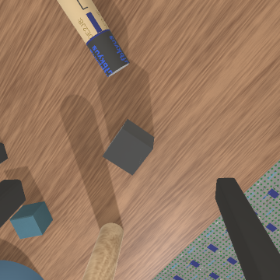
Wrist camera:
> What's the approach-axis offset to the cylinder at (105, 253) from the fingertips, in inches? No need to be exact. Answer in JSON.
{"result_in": 2}
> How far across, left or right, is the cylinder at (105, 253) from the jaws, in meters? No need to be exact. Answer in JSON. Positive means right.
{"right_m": -0.03}
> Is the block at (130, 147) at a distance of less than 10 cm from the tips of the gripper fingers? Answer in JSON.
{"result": true}
